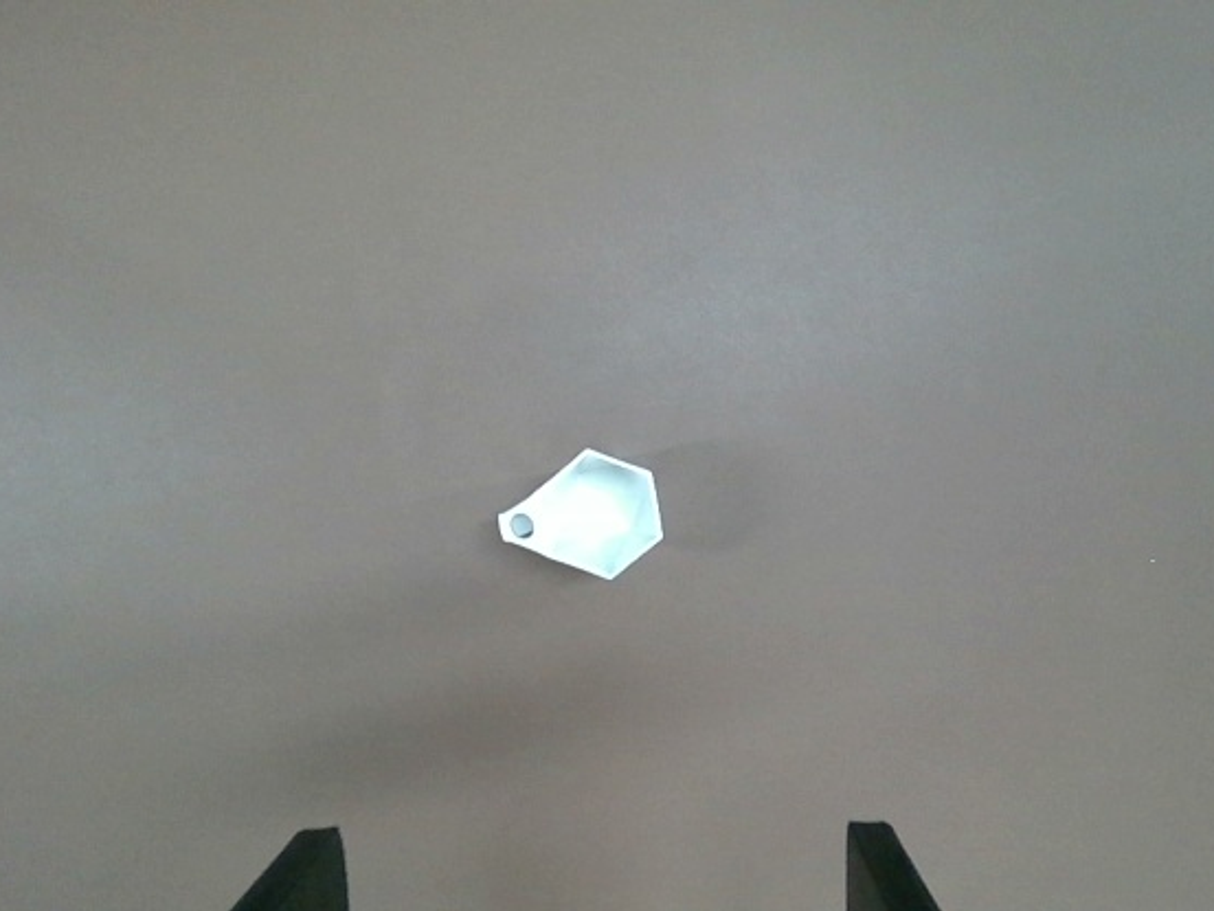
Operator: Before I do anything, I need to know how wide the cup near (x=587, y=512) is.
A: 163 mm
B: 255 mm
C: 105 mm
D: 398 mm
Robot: C: 105 mm
